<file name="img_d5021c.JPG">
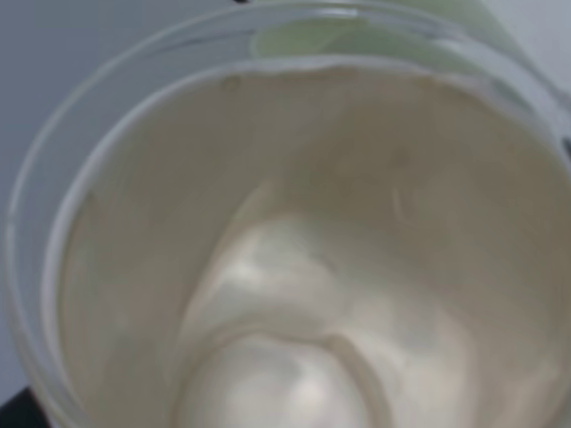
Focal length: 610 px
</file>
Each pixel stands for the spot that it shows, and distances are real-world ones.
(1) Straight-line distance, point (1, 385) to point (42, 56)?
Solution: 256 mm.
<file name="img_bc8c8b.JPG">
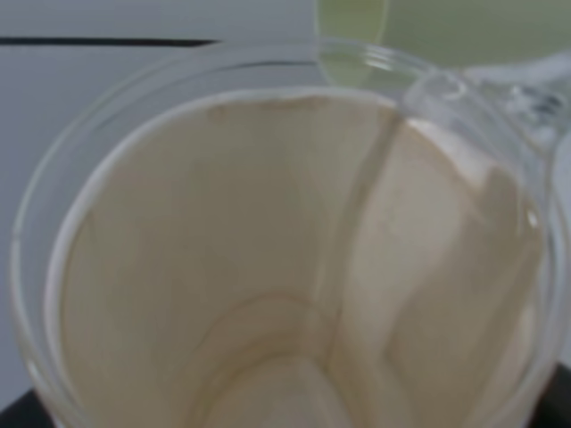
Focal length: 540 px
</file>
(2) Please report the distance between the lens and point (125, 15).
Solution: 341 mm.
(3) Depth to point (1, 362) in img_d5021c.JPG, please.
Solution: 453 mm.
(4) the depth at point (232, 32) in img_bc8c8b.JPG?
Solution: 342 mm.
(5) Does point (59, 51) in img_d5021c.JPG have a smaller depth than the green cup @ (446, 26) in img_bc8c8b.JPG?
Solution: No.
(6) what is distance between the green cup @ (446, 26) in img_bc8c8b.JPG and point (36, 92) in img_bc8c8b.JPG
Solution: 233 mm.
